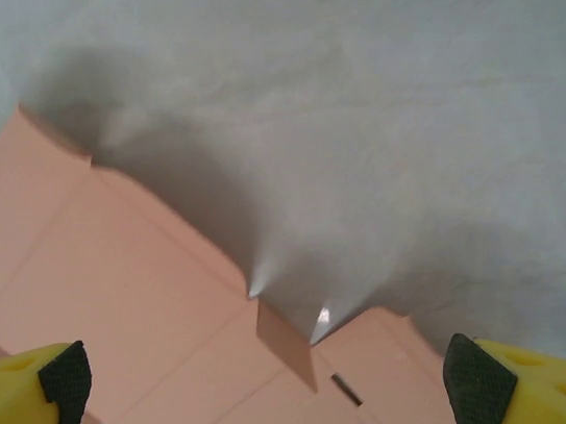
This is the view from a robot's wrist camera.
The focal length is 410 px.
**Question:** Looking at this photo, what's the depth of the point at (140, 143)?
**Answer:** 0.195 m.

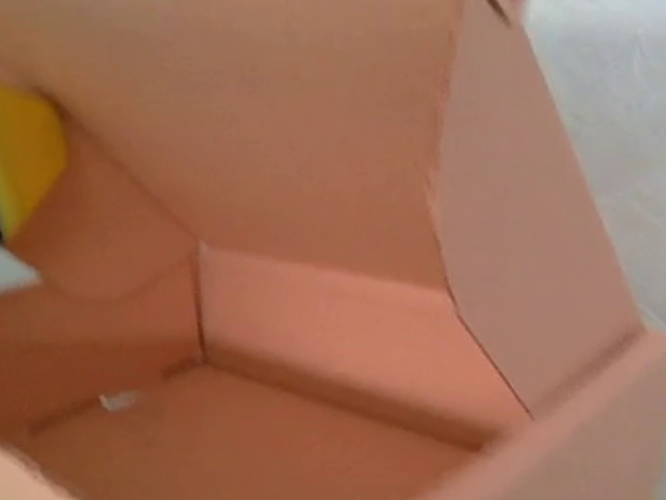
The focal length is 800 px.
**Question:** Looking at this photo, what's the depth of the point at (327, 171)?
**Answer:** 0.162 m.

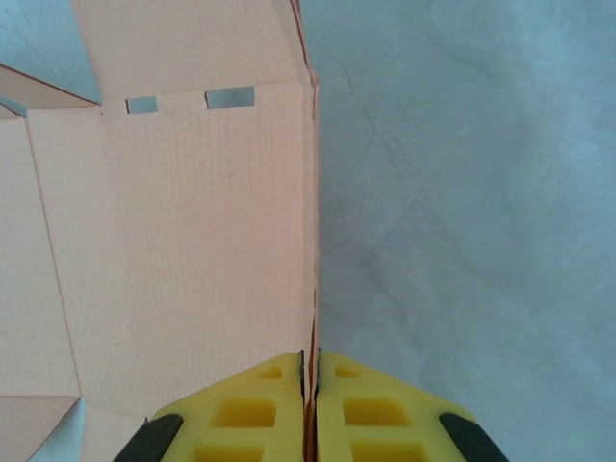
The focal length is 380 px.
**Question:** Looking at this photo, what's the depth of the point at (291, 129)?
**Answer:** 0.155 m.

